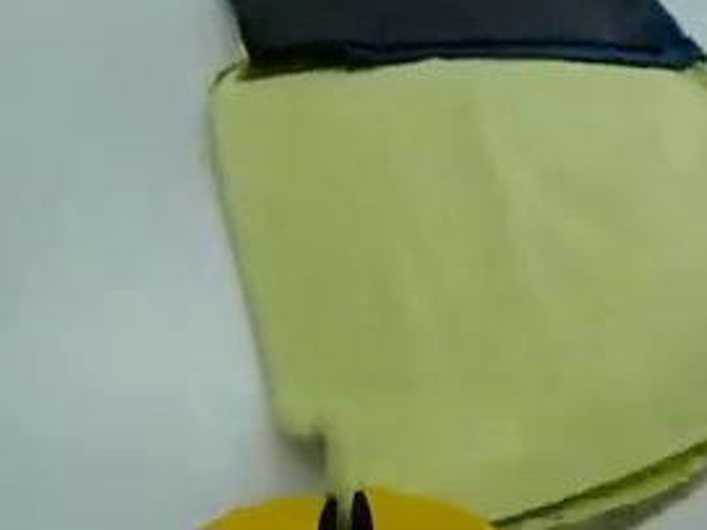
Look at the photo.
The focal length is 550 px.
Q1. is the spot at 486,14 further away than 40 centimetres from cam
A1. no

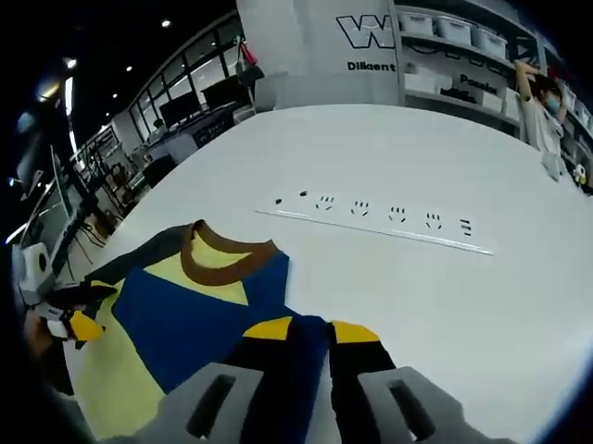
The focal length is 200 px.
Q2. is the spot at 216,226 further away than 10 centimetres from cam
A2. yes

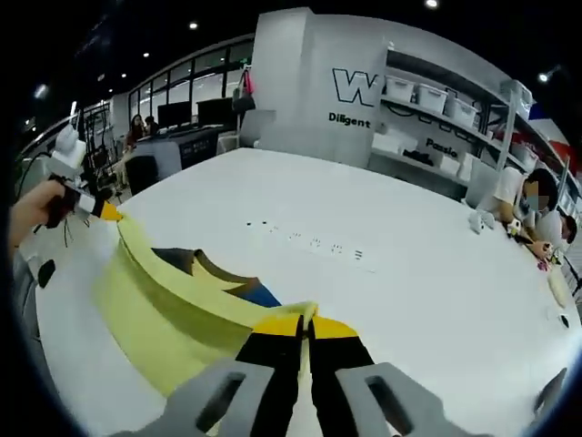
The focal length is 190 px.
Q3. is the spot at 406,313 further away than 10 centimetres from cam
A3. yes

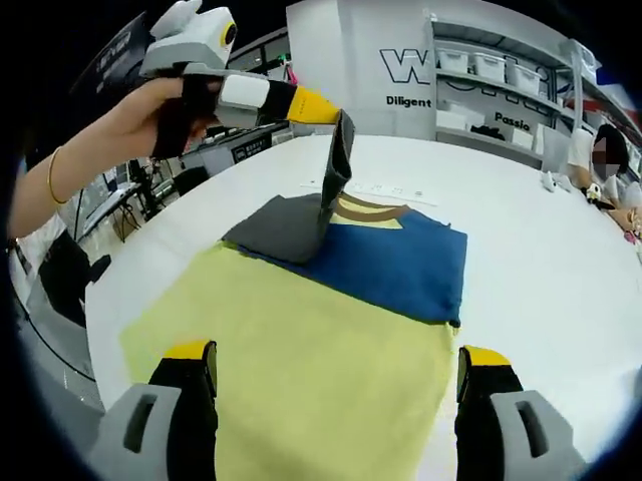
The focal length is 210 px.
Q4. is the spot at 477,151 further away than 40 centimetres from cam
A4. yes

